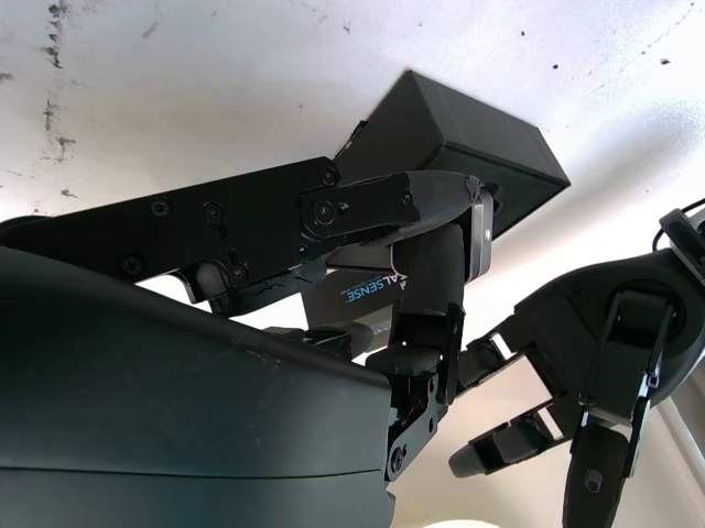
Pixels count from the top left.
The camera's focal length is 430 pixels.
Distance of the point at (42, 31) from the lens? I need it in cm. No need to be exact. 12 centimeters
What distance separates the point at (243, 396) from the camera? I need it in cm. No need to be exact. 6 centimeters
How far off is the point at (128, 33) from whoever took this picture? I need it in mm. 127 millimeters
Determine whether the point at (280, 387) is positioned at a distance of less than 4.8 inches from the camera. Yes
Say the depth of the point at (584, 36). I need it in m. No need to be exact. 0.17 meters
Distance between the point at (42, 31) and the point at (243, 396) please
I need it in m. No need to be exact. 0.13 meters
